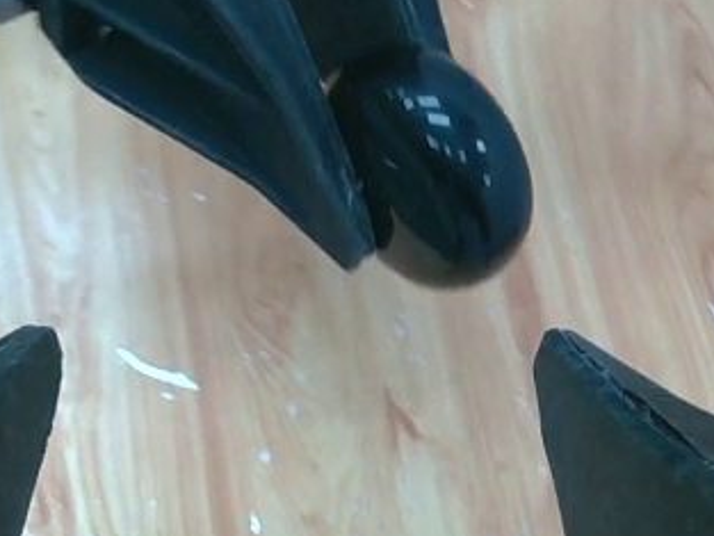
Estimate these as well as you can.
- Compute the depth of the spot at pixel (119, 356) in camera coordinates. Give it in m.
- 0.352 m.
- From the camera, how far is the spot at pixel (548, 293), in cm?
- 38.4 cm.
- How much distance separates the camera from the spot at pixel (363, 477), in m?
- 0.359 m.
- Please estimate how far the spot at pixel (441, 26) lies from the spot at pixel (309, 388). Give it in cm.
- 21.4 cm.
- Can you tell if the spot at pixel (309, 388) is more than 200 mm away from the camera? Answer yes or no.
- Yes.
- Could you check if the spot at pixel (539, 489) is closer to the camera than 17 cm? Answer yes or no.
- No.
